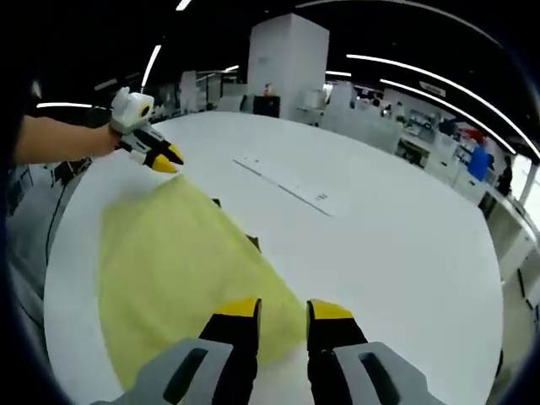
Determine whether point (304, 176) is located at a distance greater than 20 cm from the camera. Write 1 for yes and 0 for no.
1

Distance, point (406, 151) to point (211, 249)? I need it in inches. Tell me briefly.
Going straight from point (406, 151) to point (211, 249) covers 156 in.

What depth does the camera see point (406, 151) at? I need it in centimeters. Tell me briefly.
Relative to the camera, point (406, 151) sits at a depth of 278 cm.

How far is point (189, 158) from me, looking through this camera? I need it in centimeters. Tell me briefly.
The camera sees point (189, 158) at a depth of 45 cm.

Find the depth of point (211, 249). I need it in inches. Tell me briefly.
In this image, the depth of point (211, 249) is roughly 8 in.

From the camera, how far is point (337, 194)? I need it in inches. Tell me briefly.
The depth of point (337, 194) is 13 in.

